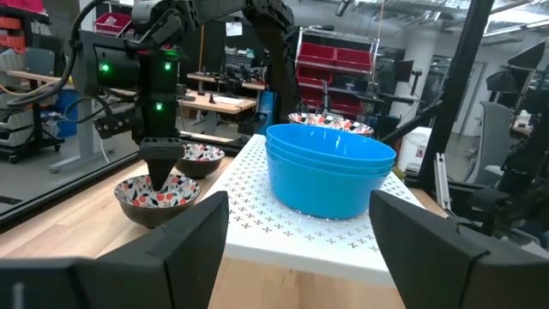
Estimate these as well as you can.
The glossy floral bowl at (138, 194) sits 17.3 inches from the camera.
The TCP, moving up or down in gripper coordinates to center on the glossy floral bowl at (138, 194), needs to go 5.9 inches down.
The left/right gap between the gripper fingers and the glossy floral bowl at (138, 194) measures 9.1 inches left.
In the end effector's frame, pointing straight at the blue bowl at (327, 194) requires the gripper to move down.
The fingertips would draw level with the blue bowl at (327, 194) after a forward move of 4.0 inches.
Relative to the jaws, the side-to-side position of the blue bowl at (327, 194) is 1.2 inches right.
